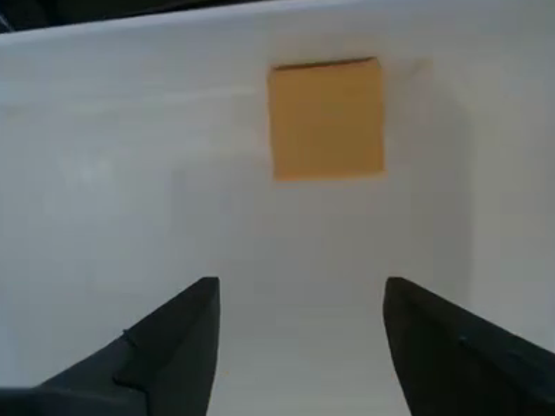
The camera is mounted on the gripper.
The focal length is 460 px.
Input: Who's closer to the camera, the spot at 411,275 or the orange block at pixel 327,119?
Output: orange block at pixel 327,119
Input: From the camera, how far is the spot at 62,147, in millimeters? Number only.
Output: 154
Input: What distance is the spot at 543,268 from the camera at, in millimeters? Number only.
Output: 162
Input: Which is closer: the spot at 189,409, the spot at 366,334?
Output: spot at 189,409
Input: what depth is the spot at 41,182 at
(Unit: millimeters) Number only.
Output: 157
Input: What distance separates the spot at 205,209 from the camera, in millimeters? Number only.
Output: 159
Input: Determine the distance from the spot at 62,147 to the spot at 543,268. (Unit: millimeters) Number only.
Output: 173
